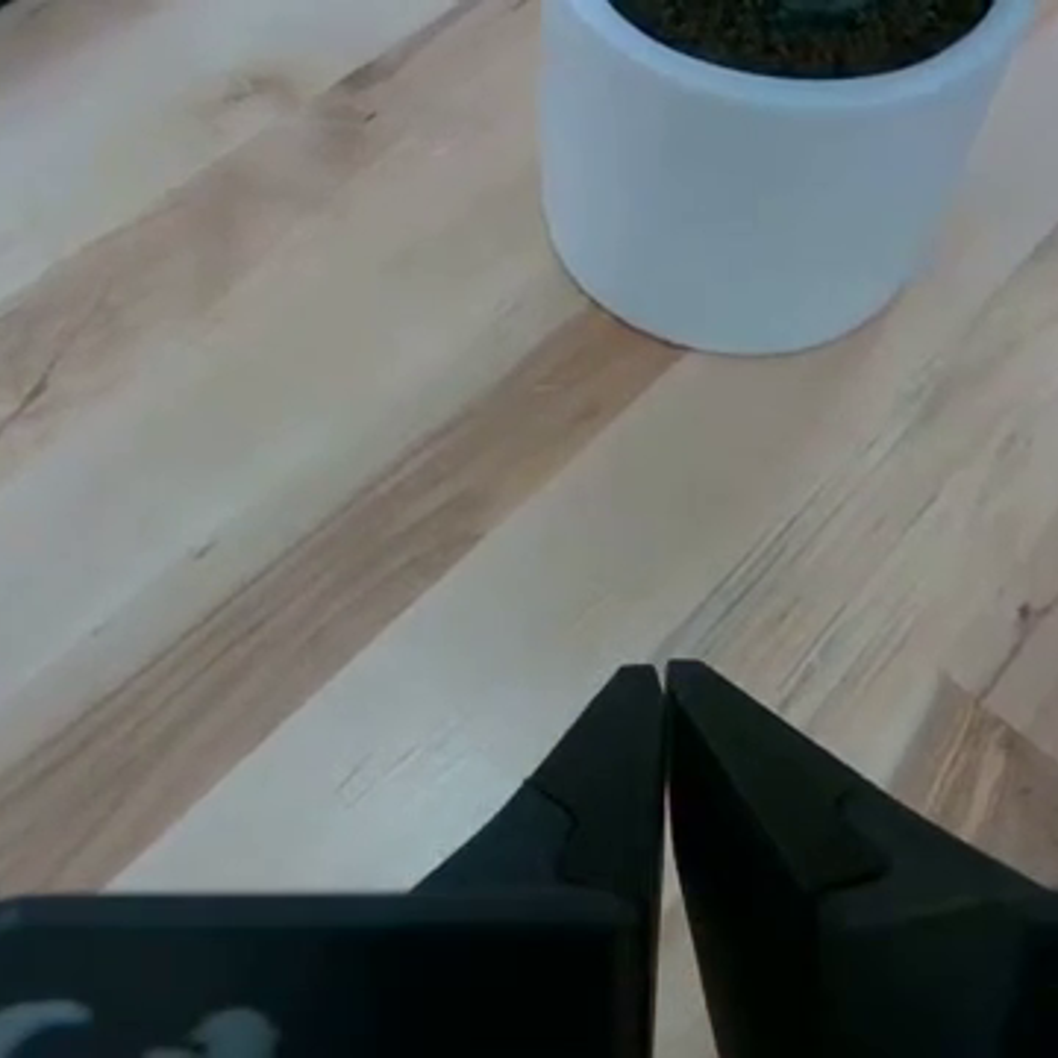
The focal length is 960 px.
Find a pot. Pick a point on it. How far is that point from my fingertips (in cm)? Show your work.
Where the fingertips would meet: at (662, 706), depth ≈ 11.0 cm
Pot: at (756, 148), depth ≈ 17.5 cm
Forward = object depth - fingertip depth = 17.5 - 11.0 = 6.5 cm
Right of the fingertips ≈ 2.4 cm
Down from the fingertips ≈ -9.1 cm
Total distance = √(forward² + right² + down²) = √(6.5² + 2.4² + (-9.1)²) = 11.4 cm
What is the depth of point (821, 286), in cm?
20.7
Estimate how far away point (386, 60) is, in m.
0.270
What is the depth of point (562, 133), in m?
0.204
